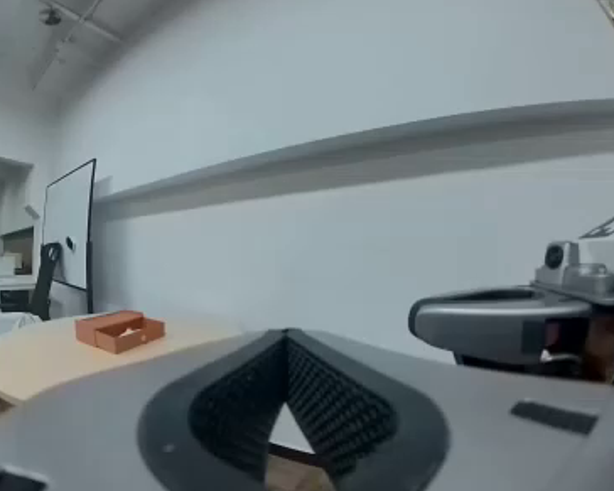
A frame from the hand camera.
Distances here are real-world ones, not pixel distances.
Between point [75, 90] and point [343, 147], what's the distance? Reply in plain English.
Measured in 3D, the distance from point [75, 90] to point [343, 147] is 3.322 m.

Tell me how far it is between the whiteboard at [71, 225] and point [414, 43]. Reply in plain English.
The Euclidean distance from the whiteboard at [71, 225] to point [414, 43] measures 2.319 m.

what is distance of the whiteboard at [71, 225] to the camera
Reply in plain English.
Seen from the camera, the whiteboard at [71, 225] lies at a depth of 1.416 m.

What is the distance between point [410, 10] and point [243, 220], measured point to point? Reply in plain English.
The actual distance between point [410, 10] and point [243, 220] is close to 1.176 m.

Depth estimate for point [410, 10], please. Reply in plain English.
The distance from the camera to point [410, 10] is 0.730 m.

